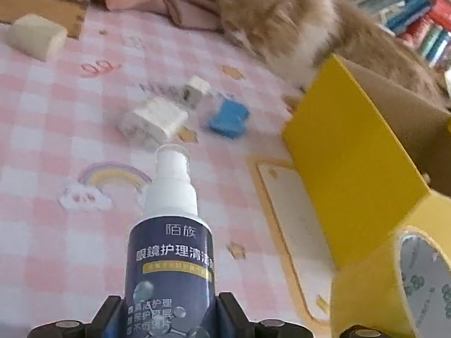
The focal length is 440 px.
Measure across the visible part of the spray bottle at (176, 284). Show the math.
Physical size ≈ 2.8 cm
Edges: (126, 284), (213, 284)
Apparent size = 213 − 126 = 87 px
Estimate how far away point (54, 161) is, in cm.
34.0
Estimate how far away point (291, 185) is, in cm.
44.1
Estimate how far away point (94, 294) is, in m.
0.270
